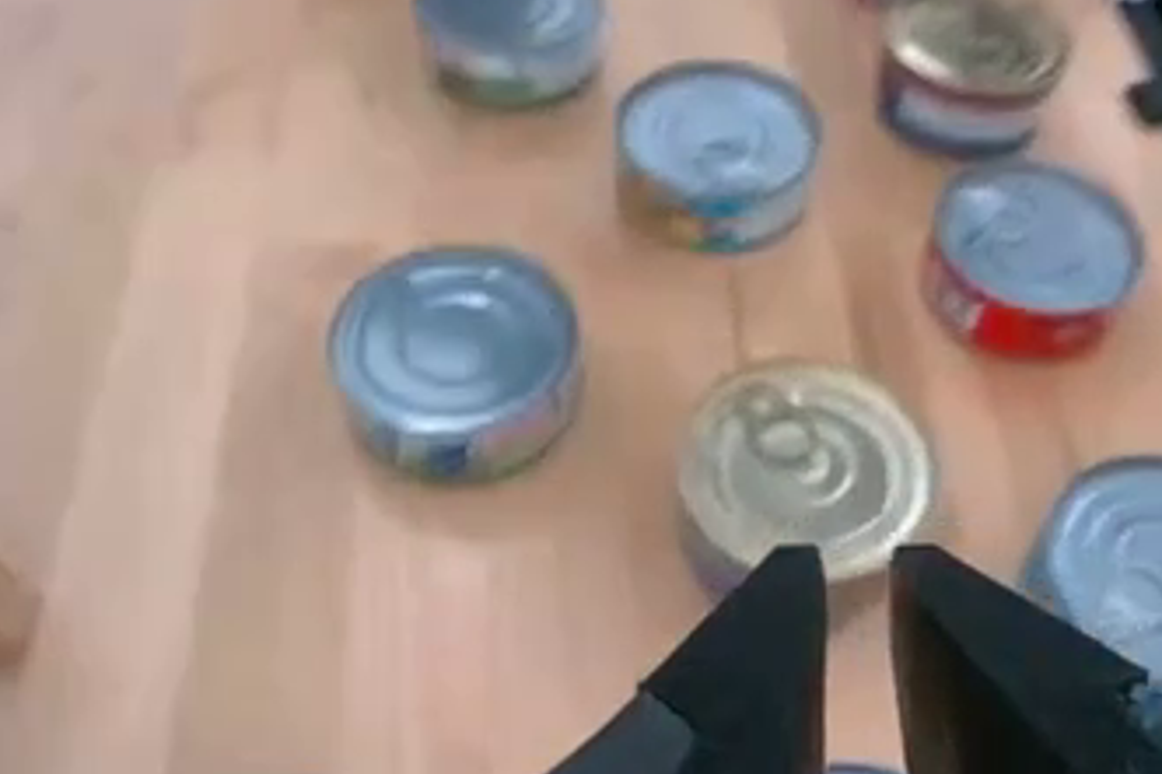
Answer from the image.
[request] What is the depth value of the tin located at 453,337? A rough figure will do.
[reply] around 40 centimetres
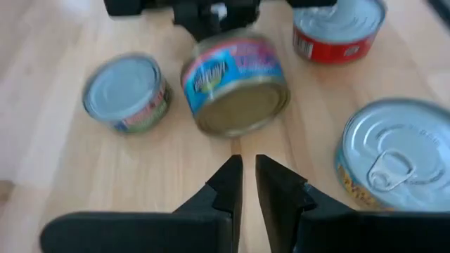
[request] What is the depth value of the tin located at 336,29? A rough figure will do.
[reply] around 22 centimetres
